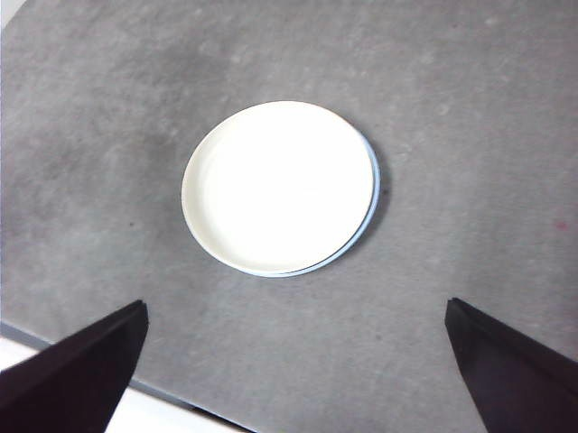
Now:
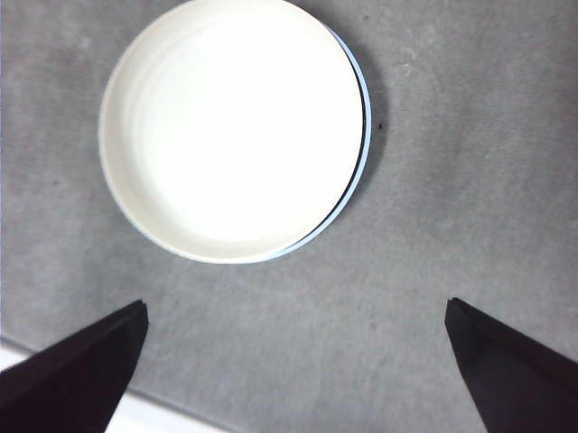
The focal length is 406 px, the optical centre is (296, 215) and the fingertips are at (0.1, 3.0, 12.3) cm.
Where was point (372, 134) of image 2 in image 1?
[379, 197]
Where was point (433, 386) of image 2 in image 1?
[428, 389]
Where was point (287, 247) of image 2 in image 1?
[311, 266]
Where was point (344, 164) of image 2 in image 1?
[358, 208]
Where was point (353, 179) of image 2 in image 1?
[364, 220]
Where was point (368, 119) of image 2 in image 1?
[376, 184]
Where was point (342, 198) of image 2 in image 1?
[355, 234]
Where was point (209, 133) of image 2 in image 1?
[259, 190]
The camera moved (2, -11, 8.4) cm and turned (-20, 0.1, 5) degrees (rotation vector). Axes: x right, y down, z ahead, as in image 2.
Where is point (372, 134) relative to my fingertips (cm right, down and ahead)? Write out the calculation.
In image 1: (379, 197)
Lens distortion: small
With the camera's turn undone = (379, 197) rotated by (20, -0.1, -5) degrees = (377, 39)
Disparity in y = 39 - 134 = -95 px
Pixels from centre = 39 - 215 = -176 px
Depth = (focal length * move down - pixels from centre * move ahead) / disparity = (406 * (-11) - (-176) * 8.4) / (-95) = (-4466 - (-1478.4)) / (-95) = -2987.6 / (-95) = 31.4 cm
Right of the camera = (x - centre x) * depth / focal length = (372 - 296) * 31.4 / 406 = 5.9 cm
Down from the camera = (y - centre y) * depth / focal length = (134 - 215) * 31.4 / 406 = -6.3 cm
From the fingertips = (right, down, depth) - fingertips = (5.9, -6.3, 31.4) - (0.1, 3.0, 12.3) = (5.8, -9.3, 19.1) cm
Between the fingers? no
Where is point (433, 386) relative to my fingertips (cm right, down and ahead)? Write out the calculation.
In image 1: (428, 389)
Lens distortion: small
With the camera's turn undone = (428, 389) rotated by (20, -0.1, -5) degrees = (425, 227)
Disparity in y = 227 - 386 = -159 px
Pixels from centre = 227 - 215 = 12 px
Depth = (focal length * move down - pixels from centre * move ahead) / disparity = (406 * (-11) - 12 * 8.4) / (-159) = (-4466 - 100.8) / (-159) = -4566.8 / (-159) = 28.7 cm
Right of the camera = (x - centre x) * depth / focal length = (433 - 296) * 28.7 / 406 = 9.7 cm
Down from the camera = (y - centre y) * depth / focal length = (386 - 215) * 28.7 / 406 = 12.1 cm
From the fingertips = (right, down, depth) - fingertips = (9.7, 12.1, 28.7) - (0.1, 3.0, 12.3) = (9.6, 9.1, 16.4) cm
Between the fingers? no
